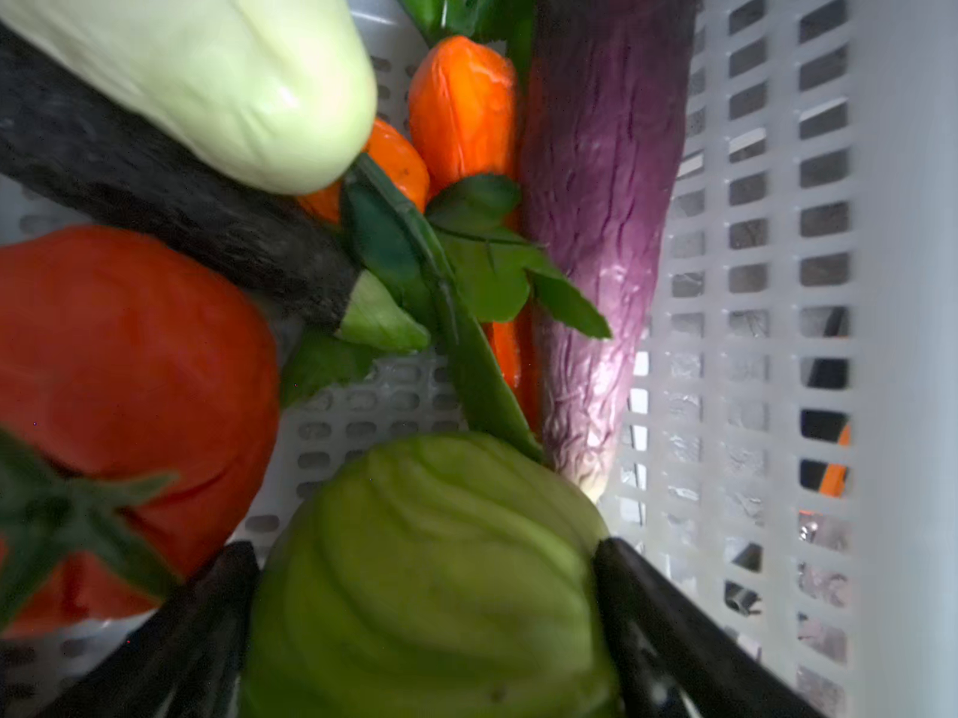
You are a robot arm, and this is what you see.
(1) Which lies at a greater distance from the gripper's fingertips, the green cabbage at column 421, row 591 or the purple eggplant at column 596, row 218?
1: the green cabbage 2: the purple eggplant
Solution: 2: the purple eggplant
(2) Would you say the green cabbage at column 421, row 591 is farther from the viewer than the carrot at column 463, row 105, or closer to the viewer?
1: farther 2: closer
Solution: 2: closer
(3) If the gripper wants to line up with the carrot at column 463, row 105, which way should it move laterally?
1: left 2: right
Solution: 2: right
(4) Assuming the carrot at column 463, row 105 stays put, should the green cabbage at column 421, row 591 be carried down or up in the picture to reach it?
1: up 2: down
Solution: 1: up
